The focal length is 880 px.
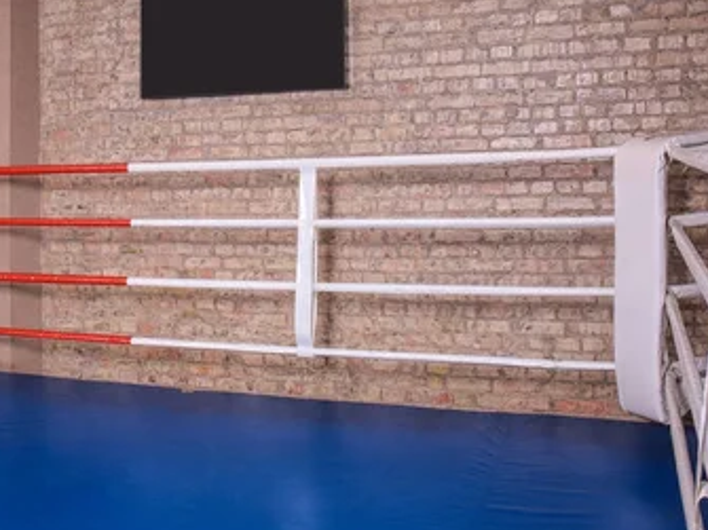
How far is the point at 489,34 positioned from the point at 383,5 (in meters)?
0.52

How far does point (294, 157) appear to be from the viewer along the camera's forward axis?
4.36m

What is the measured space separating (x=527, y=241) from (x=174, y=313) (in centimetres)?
182

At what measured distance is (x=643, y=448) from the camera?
3.51 m

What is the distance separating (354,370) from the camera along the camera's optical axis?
434 centimetres

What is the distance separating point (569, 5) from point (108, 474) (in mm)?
2763

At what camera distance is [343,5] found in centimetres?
423

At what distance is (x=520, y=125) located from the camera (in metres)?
4.05

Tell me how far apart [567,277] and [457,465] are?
3.91ft

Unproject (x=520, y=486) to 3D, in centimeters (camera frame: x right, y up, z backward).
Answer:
(54, -72, -301)

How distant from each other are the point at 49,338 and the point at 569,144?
274cm

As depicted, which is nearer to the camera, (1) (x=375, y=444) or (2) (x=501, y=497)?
(2) (x=501, y=497)

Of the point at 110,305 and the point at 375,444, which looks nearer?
the point at 375,444

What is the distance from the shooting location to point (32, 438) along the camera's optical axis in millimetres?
3434

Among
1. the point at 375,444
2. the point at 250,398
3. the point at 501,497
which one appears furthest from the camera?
the point at 250,398

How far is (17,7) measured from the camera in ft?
15.0

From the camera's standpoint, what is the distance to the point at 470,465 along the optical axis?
3232 millimetres

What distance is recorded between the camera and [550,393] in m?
4.09

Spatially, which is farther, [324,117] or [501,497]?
[324,117]

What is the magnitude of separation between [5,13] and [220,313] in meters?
2.01

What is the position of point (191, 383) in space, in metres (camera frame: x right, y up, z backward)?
(-0.85, -0.61, -4.57)

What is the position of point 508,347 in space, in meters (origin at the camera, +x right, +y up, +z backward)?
(0.69, -0.37, -4.12)

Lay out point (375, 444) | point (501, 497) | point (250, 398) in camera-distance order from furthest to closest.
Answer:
point (250, 398)
point (375, 444)
point (501, 497)
